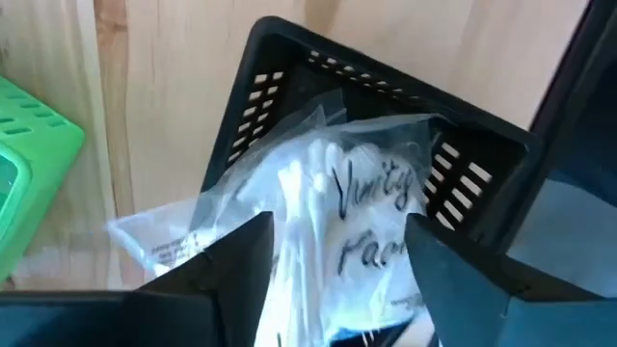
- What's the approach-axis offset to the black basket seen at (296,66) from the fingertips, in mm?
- 73 mm along the approach axis.
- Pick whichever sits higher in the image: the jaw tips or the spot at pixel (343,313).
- In the image, the jaw tips appear higher than the spot at pixel (343,313).
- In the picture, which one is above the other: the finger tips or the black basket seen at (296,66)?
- The black basket seen at (296,66) appears above the finger tips in the picture.
